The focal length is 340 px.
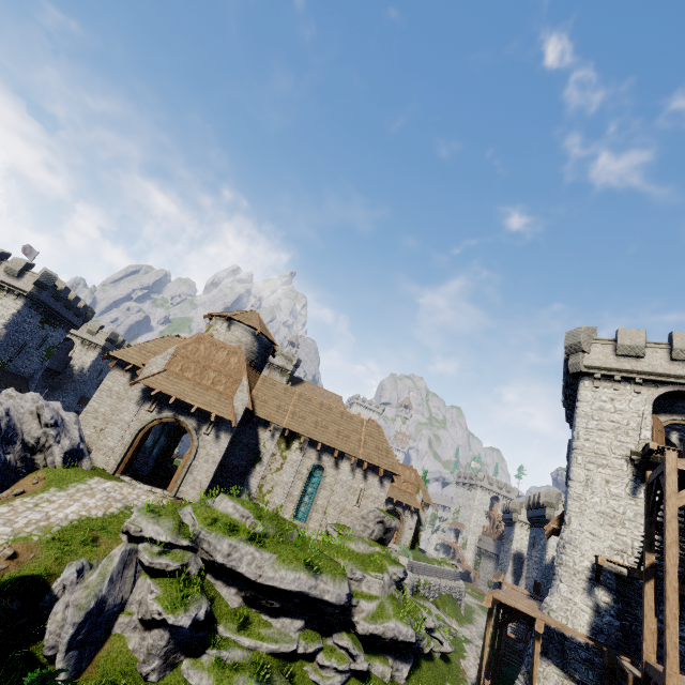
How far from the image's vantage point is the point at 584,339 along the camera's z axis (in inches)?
888

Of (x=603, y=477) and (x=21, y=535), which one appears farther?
(x=603, y=477)

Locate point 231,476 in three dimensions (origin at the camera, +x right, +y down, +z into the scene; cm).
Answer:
(-733, 889, 2266)

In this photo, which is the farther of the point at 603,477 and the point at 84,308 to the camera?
the point at 84,308

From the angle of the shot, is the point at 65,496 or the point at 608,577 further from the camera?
the point at 608,577

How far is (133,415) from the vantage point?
19.6 metres

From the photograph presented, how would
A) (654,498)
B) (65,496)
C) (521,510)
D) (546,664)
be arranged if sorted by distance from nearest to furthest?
(654,498), (65,496), (546,664), (521,510)

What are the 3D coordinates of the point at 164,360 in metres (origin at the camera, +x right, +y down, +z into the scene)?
(-10.86, 1.08, 20.88)

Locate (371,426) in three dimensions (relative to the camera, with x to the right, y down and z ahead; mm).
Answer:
(2367, 6758, 27547)

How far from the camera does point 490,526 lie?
78438 millimetres

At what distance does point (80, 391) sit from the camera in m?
52.3

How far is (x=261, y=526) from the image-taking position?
1505 cm

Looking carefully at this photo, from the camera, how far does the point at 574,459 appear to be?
66.9 feet

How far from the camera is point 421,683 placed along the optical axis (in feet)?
59.1

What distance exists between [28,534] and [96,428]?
1060cm

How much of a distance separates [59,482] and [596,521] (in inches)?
1053

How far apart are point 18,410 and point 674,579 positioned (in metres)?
26.2

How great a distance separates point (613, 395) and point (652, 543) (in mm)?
11207

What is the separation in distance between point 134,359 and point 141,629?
15.9 m

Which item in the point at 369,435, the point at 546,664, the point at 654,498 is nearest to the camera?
the point at 654,498

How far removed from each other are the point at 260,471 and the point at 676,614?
20132mm

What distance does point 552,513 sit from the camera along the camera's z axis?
40.6 m

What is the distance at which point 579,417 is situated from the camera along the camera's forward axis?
2130cm
